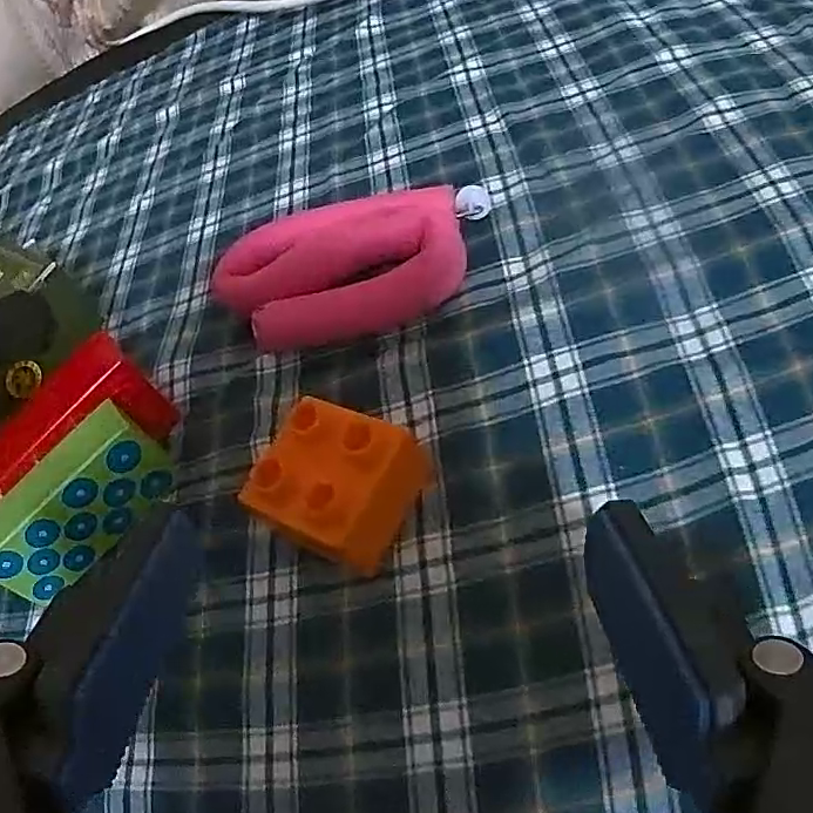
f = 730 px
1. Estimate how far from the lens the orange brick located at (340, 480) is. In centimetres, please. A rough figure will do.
16
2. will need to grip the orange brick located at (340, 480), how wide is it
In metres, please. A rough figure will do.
0.04
